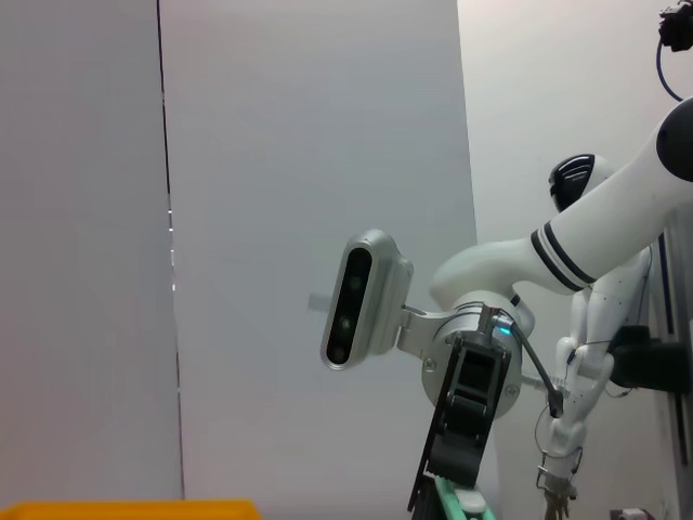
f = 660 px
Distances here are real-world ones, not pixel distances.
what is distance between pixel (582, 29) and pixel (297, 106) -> 1.86 meters
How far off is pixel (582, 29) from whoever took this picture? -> 2.35 meters
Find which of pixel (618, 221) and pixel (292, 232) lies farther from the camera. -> Pixel (292, 232)
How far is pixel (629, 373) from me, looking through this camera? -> 1.88 meters
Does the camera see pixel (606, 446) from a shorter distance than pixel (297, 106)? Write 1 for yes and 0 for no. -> 0
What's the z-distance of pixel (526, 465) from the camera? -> 2.25 meters
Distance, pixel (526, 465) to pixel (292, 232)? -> 1.72 meters
